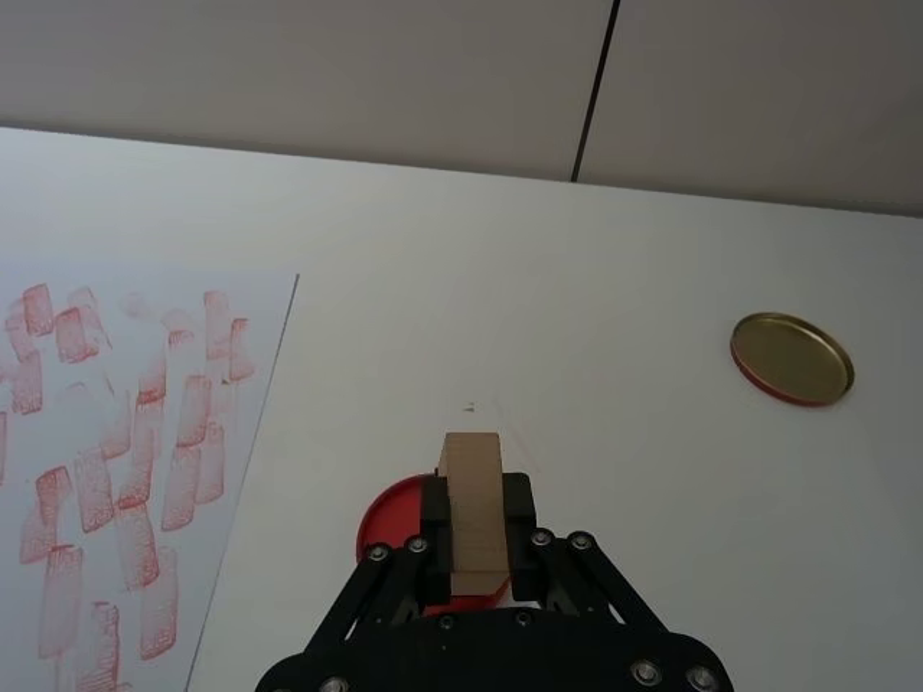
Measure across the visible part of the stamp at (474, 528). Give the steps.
True span: about 4.6 cm
Edges: (467, 433), (480, 594)
Apparent span = sqrt((480 - 467)^2 + (594 - 433)^2) = 162 px
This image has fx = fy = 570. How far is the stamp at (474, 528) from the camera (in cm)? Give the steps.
Distance from the camera = focal length * true span / apparent span = 570 * 4.6 / 162 = 16.2 cm
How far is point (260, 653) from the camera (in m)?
0.21
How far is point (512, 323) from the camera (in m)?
0.33
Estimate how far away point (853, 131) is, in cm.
40.4
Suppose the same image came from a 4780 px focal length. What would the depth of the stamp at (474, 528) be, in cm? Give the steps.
Distance from the camera = focal length * true span / apparent span = 4780 * 4.6 / 162 = 135.7 cm
